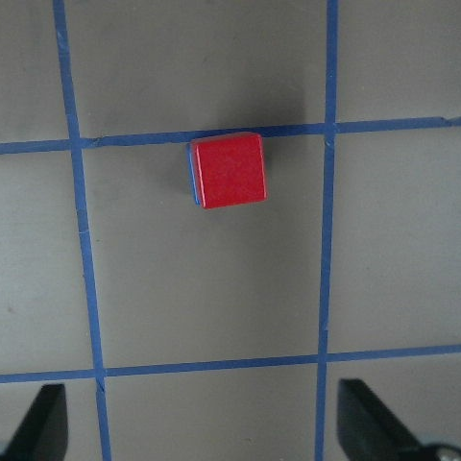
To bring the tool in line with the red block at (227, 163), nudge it right.
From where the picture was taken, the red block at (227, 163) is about 36.4 cm away.
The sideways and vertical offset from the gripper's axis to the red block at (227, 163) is 3.7 cm right and 8.9 cm up.
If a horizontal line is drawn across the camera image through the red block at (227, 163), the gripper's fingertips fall below it.
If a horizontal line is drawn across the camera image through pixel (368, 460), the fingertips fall above it.
